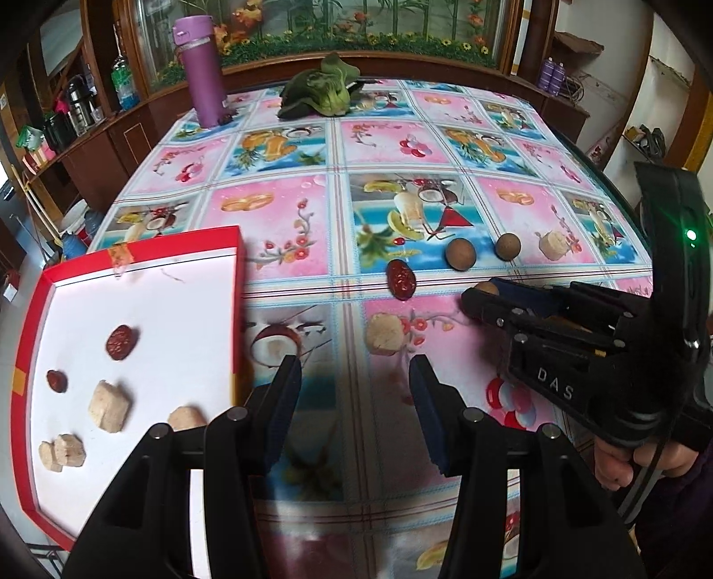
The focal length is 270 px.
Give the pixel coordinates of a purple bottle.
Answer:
(203,67)

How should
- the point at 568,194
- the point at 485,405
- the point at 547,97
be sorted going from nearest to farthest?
the point at 485,405 → the point at 568,194 → the point at 547,97

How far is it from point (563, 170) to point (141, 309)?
1.902ft

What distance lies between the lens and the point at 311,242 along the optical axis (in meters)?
0.214

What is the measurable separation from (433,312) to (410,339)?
0.027m

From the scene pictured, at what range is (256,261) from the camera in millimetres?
205

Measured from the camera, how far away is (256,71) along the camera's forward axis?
32.57 inches

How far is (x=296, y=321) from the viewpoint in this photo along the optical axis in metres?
0.177

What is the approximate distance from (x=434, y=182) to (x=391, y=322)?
0.580 feet

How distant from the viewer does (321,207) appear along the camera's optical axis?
0.776 ft

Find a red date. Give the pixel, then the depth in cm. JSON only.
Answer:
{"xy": [401, 278], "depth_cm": 17.9}

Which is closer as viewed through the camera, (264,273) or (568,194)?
(264,273)

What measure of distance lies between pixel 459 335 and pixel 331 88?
0.358 metres

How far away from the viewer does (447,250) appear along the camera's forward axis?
0.196 m

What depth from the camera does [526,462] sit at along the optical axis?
0.061 metres

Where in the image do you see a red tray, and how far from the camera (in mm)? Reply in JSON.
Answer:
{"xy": [238, 267], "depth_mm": 173}

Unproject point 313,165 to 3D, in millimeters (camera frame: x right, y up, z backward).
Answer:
(-44, 140, -274)

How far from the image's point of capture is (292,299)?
0.612 ft

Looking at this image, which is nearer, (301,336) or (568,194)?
(301,336)

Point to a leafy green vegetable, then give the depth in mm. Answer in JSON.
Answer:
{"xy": [321, 93], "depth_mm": 313}

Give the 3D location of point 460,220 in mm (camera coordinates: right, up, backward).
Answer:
(99, 67, -232)
